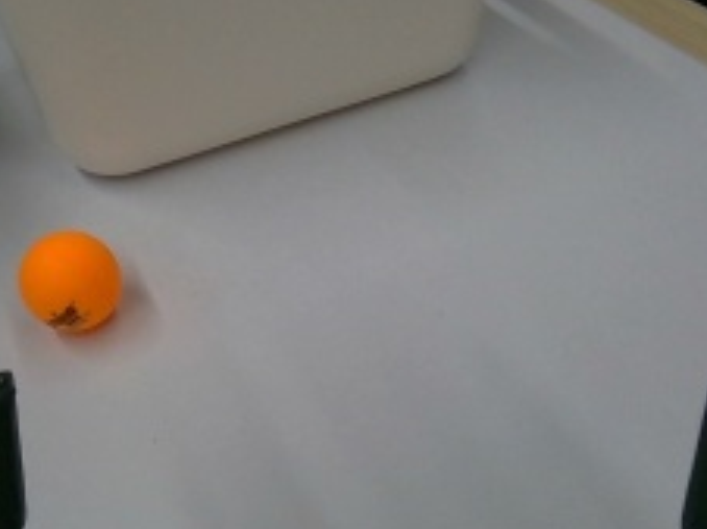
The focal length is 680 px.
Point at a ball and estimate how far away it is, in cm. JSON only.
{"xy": [73, 283], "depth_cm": 25.8}
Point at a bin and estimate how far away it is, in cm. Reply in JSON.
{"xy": [248, 48], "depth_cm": 31.4}
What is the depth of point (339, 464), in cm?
23.8
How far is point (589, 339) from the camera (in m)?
0.26
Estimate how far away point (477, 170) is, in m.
0.33
